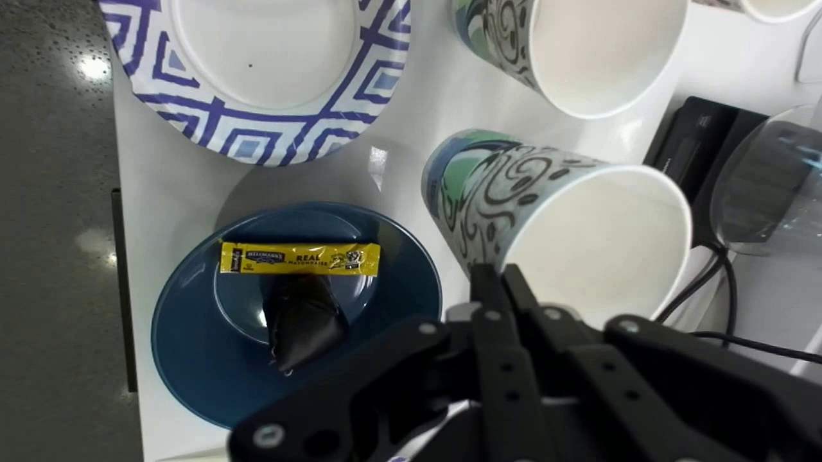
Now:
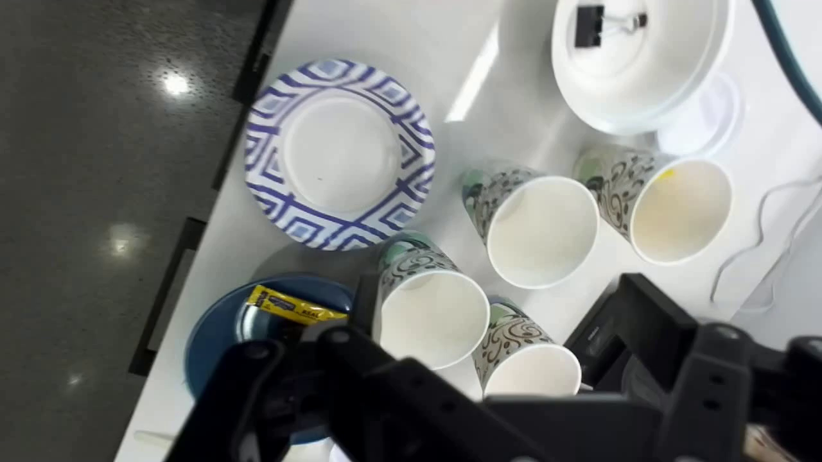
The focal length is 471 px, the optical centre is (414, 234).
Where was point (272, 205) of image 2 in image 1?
[192, 121]
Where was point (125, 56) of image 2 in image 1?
out of view
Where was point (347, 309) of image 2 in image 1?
[354, 238]
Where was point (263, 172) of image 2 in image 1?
[158, 73]
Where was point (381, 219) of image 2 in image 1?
[357, 95]
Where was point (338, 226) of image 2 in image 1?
[300, 125]
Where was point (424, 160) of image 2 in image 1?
out of view
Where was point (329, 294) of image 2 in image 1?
[324, 224]
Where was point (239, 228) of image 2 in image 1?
[166, 173]
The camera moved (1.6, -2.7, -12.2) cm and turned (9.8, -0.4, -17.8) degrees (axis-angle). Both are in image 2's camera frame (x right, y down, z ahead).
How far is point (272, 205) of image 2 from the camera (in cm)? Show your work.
In image 1: (192, 121)
Lens distortion: small
Without the rotation = (192, 121) rotated by (-9.8, 0.4, 17.8) degrees = (235, 144)
Shift in y = 144 - 205 = -61 px
Pixels from centre = 144 - 234 = -90 px
Depth = (focal length * move down - pixels from centre * move ahead) / shift = (471 * (-2.7) - (-90) * (-12.2)) / (-61) = (-1271.7 - 1098) / (-61) = -2369.7 / (-61) = 38.8 cm
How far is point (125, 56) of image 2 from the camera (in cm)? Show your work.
In image 1: out of view, so can't triangulate
Depth: about 110.9 cm
